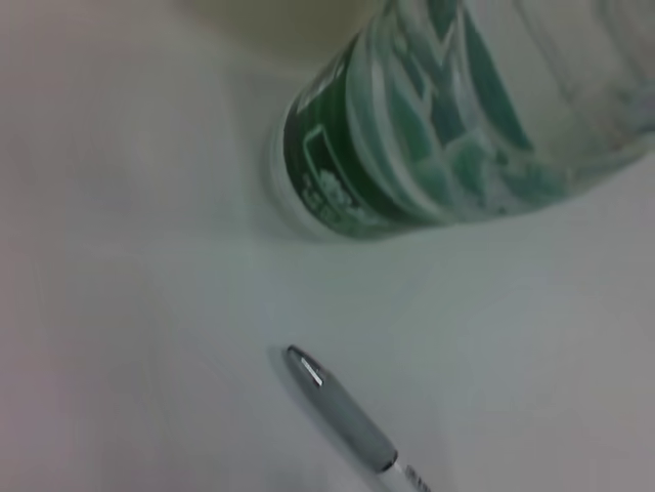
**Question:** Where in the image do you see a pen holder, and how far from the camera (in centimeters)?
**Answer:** I can't find the pen holder in this picture.

**Question:** What is the depth value of the pen near x=343, y=415?
**Answer:** The distance from the camera to the pen near x=343, y=415 comes out to 22.2 cm.

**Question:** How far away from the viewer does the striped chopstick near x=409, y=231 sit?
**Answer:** I can't see the striped chopstick here.

**Question:** What's the spatial distance between the point at x=253, y=408 and the point at x=113, y=366?
**Answer:** The actual distance between the point at x=253, y=408 and the point at x=113, y=366 is close to 4.9 cm.

